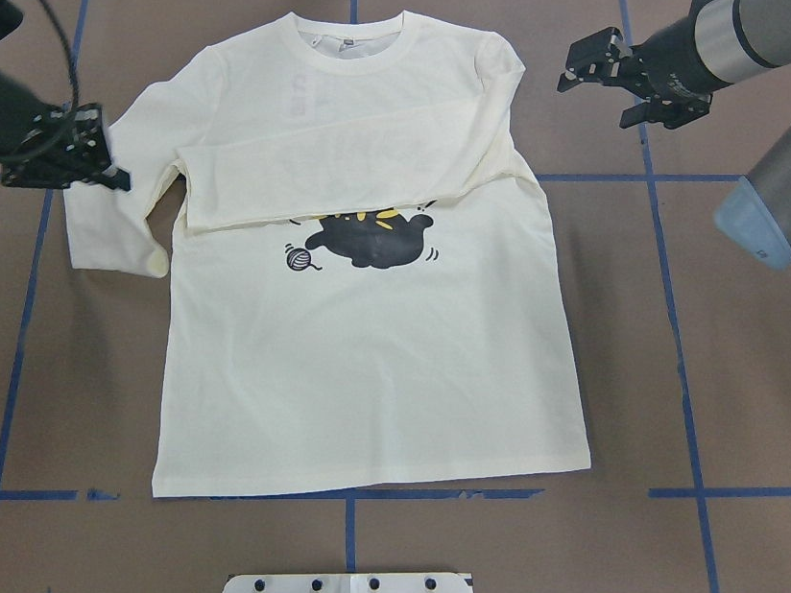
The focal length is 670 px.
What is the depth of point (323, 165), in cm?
90.1
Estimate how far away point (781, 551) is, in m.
0.741
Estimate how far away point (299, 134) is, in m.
0.918
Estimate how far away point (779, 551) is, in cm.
74.1
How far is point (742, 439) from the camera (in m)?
0.788
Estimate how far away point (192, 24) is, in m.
0.982
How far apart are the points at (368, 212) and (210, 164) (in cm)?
22.0
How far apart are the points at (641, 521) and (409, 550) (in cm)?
26.3
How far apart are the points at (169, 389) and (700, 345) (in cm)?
64.3
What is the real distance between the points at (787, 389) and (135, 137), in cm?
88.6
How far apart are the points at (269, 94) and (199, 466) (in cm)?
50.1
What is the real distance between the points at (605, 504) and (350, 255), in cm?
41.6
